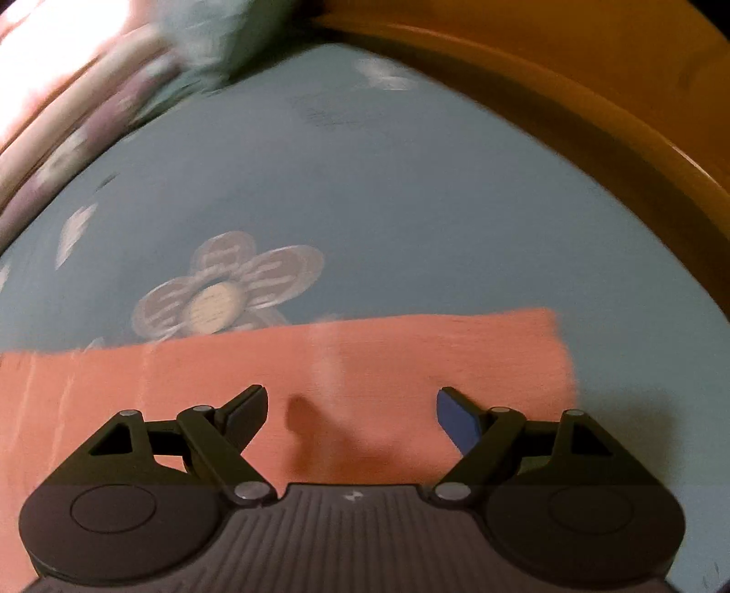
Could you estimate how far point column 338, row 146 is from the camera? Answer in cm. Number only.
29.8

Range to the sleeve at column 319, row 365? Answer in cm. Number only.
18.2

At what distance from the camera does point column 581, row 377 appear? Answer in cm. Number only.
14.6

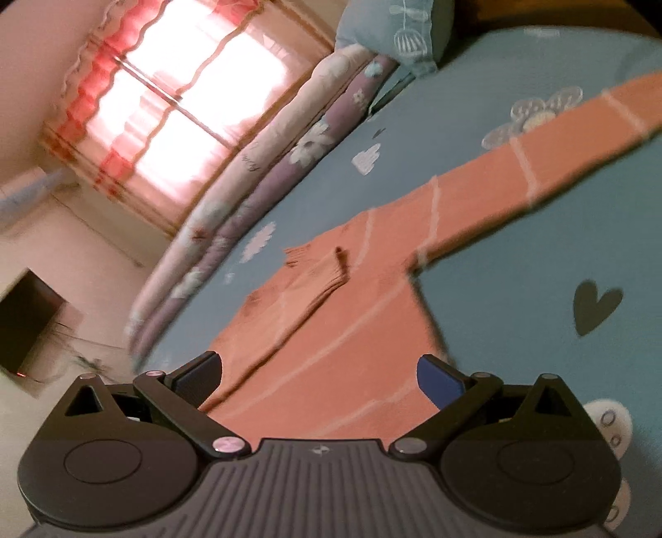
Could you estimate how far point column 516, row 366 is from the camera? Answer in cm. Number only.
16.6

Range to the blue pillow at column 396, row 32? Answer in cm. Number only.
58.2

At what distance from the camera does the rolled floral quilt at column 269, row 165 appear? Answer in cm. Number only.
91.7

